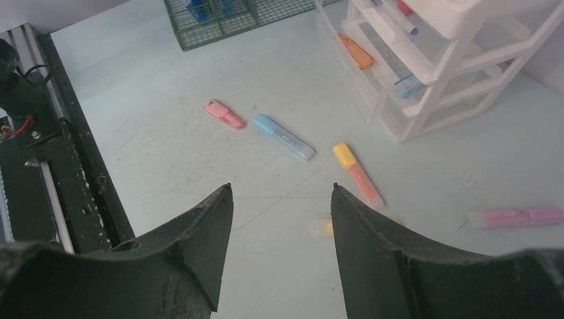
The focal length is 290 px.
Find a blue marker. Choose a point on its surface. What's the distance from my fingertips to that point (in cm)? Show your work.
Where the fingertips would meet: at (281, 192), depth: about 14.9 cm
Blue marker: at (269, 126), depth: about 47.7 cm
Forward = object depth - fingertip depth = 47.7 - 14.9 = 32.8 cm
Right of the fingertips: about -2.4 cm
Down from the fingertips: about -7.2 cm
Distance = sqrt(forward^2 + right^2 + down^2) = sqrt(32.8^2 + (-2.4)^2 + (-7.2)^2) = 33.7 cm
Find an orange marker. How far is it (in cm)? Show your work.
Location: (341, 151)
Opposite edges: (337, 145), (379, 208)
Span in pixels = sqrt((379 - 337)^2 + (208 - 145)^2) = 76 px
Actual span: about 11.3 cm
Distance from the camera = focal length * actual span / span in pixels = 290 * 11.3 / 76 = 43.1 cm
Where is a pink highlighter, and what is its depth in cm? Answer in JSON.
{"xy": [216, 109], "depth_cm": 50.7}
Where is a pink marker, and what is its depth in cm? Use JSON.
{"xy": [513, 217], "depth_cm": 37.9}
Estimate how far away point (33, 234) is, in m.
0.420
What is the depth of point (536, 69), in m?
0.501
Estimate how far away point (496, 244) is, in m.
0.376
